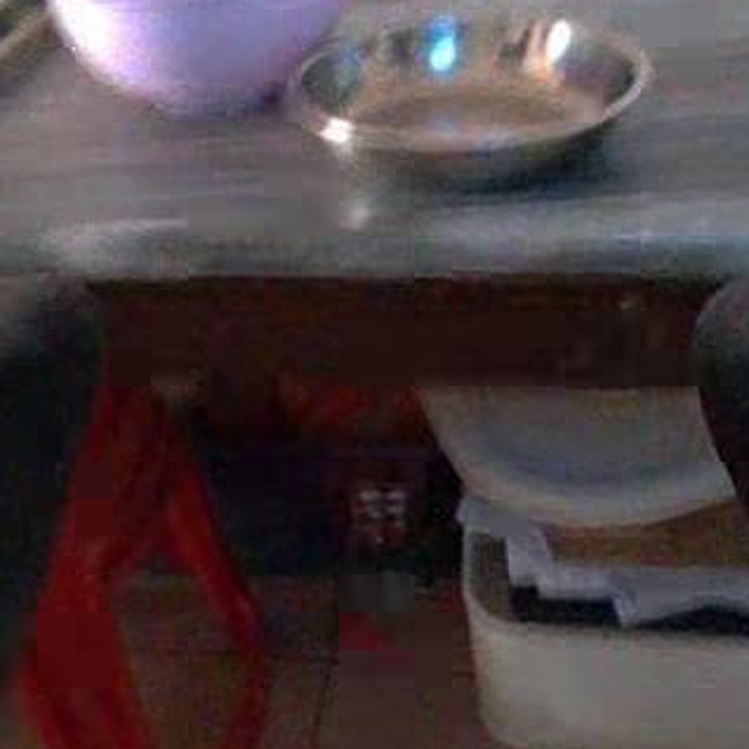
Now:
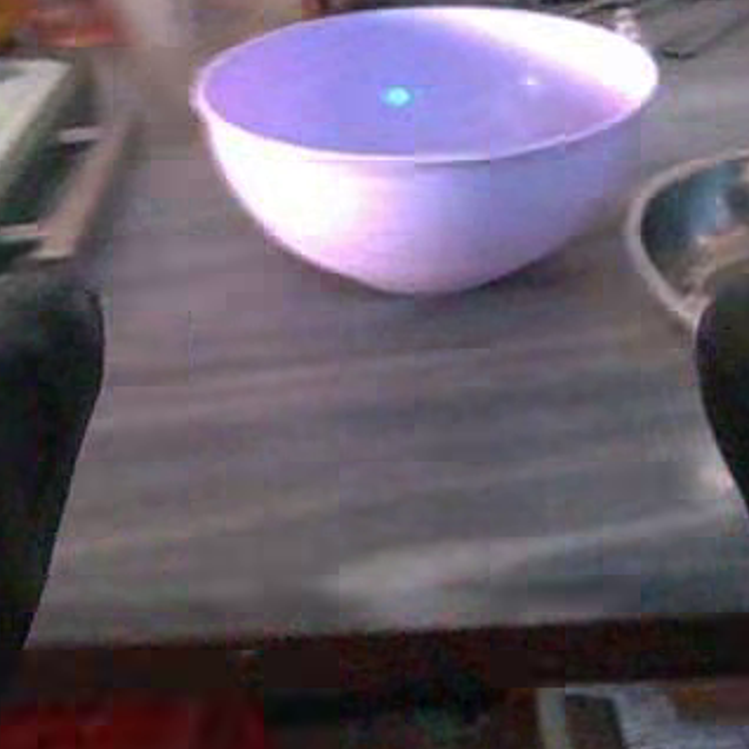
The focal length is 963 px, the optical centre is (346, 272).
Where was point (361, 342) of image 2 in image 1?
[134, 137]
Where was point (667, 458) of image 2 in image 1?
[272, 195]
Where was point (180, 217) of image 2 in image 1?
[69, 71]
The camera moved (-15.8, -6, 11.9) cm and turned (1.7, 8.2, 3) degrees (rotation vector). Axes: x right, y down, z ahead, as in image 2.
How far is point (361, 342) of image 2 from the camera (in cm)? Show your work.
Same point in image 1: (134, 137)
Lens distortion: small
Corrected for the turn = (134, 137) rotated by (-1.7, -8.2, -3) degrees = (-22, 176)
Parallax in x = -22 − 361 = -383 px
Pixels from centre = -22 − 346 = -368 px
Depth = (focal length × move right − pixels from centre × move ahead) / parallax = (963 × (-15.8) − (-368) × 11.9) / (-383) = (-15215.4 − (-4379.2)) / (-383) = -10836.2 / (-383) = 28.3 cm
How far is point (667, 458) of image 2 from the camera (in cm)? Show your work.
Same point in image 1: (272, 195)
Lens distortion: small
Corrected for the turn = (272, 195) rotated by (-1.7, -8.2, -3) degrees = (128, 230)
Parallax in x = 128 − 667 = -539 px
Pixels from centre = 128 − 346 = -218 px
Depth = (focal length × move right − pixels from centre × move ahead) / parallax = (963 × (-15.8) − (-218) × 11.9) / (-539) = (-15215.4 − (-2594.2)) / (-539) = -12621.2 / (-539) = 23.4 cm
